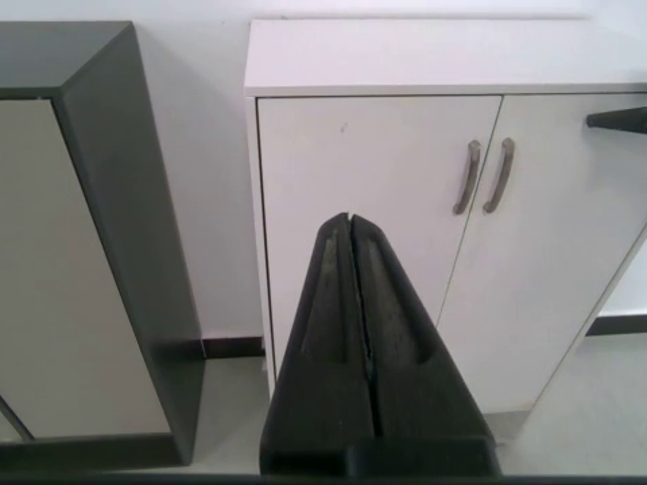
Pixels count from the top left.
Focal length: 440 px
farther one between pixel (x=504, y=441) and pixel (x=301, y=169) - pixel (x=504, y=441)
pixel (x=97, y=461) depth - 71.9 cm
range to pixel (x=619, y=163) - 45.3 cm
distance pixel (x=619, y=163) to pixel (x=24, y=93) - 55.6 cm
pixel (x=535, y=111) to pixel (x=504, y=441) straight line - 63.6 cm
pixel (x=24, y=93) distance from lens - 35.3 cm
